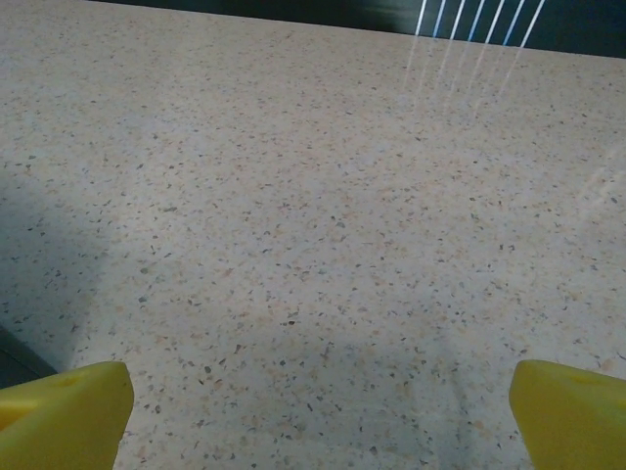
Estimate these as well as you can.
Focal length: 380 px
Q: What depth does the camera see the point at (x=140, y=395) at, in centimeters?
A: 16.0
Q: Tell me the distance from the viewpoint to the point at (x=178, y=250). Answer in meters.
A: 0.209
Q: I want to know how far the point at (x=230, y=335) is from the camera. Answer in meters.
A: 0.179
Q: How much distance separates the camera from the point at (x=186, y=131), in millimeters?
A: 275
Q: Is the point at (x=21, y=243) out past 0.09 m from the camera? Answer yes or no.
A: yes
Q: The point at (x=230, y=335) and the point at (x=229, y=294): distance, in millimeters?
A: 23
